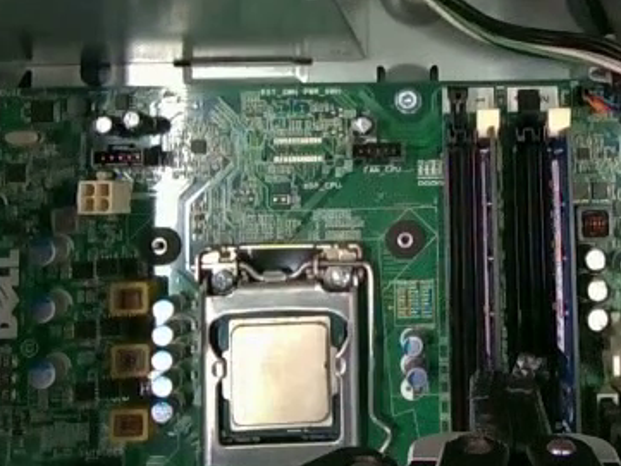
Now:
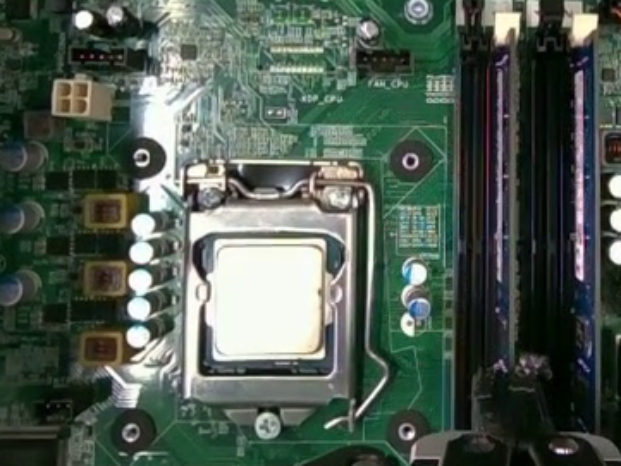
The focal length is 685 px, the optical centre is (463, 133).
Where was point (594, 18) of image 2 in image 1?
[567, 112]
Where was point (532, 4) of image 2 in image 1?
[511, 91]
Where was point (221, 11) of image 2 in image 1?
[227, 107]
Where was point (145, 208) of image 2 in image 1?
[164, 294]
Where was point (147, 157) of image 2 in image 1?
[164, 245]
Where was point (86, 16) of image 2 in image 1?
[105, 121]
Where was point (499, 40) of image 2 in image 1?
[481, 133]
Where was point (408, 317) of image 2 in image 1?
[407, 383]
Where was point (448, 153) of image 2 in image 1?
[439, 231]
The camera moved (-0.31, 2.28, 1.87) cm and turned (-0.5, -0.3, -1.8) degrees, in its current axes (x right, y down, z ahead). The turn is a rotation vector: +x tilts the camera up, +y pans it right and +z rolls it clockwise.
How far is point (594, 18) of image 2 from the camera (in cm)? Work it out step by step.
In image 1: (567, 112)
Lens distortion: small
With the camera's turn undone = (567, 112) rotated by (0.5, 0.3, 1.8) degrees = (571, 109)
Parallax in y = 109 - 18 = 91 px
Pixels from centre = 109 - 133 = -24 px
Depth = (focal length * move down - pixels from centre * move ahead) / parallax = (685 * 2.28 - (-24) * 1.87) / 91 = (1561.8 - (-44.88)) / 91 = 1606.68 / 91 = 17.7 cm
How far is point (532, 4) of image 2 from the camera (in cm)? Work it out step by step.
In image 1: (511, 91)
Lens distortion: small
With the camera's turn undone = (511, 91) rotated by (0.5, 0.3, 1.8) degrees = (516, 87)
Parallax in y = 87 - 4 = 83 px
Pixels from centre = 87 - 133 = -46 px
Depth = (focal length * move down - pixels from centre * move ahead) / parallax = (685 * 2.28 - (-46) * 1.87) / 83 = (1561.8 - (-86.02)) / 83 = 1647.82 / 83 = 19.9 cm
